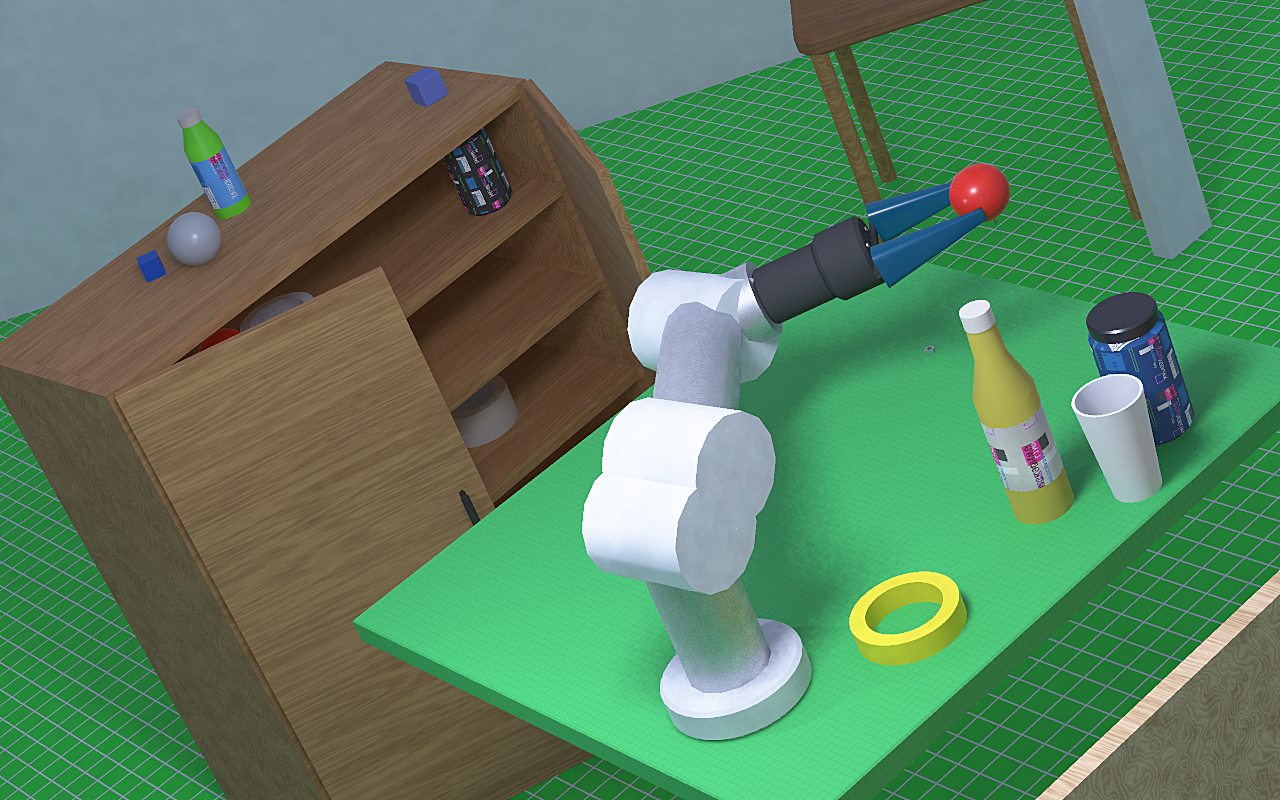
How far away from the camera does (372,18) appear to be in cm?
539.8

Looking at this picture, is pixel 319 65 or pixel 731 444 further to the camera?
pixel 319 65

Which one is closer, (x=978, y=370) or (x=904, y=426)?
(x=978, y=370)

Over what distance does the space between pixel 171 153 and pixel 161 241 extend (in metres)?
1.791

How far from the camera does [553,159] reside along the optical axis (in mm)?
3861

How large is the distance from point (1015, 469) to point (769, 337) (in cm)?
33.9

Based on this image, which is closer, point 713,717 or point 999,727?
point 713,717

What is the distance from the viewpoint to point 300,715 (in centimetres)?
370.7

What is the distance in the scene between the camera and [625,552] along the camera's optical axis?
103.45 inches

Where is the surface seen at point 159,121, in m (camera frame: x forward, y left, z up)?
(5.510, 0.902, 0.523)

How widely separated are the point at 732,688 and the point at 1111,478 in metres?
0.414

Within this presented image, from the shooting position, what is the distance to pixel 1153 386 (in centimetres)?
280.2

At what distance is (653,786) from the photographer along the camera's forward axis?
3.762 metres

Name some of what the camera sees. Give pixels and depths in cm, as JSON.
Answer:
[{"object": "cup", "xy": [1120, 435], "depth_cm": 273.1}]

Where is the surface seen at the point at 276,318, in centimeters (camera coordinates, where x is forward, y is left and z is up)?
(348.1, 43.1, 9.7)

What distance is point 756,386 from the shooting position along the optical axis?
126.29 inches

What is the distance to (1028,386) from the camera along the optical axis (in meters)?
2.743

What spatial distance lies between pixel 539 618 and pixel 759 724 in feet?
1.211
